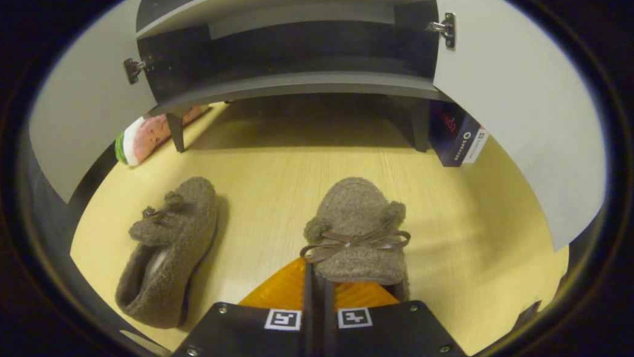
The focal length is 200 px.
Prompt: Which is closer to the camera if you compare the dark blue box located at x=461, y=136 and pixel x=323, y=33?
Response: The closer one is the dark blue box located at x=461, y=136.

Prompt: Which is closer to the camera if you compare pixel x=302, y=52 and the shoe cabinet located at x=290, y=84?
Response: The closer one is the shoe cabinet located at x=290, y=84.

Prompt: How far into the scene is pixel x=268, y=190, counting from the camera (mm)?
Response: Somewhere near 253 millimeters.

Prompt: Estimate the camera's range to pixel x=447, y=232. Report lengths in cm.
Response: The camera is 18.4 centimeters from pixel x=447, y=232.

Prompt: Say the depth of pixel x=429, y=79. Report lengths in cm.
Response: 22.3 centimeters, roughly.

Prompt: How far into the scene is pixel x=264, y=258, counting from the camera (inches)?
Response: Pixel x=264, y=258 sits about 7.3 inches away.

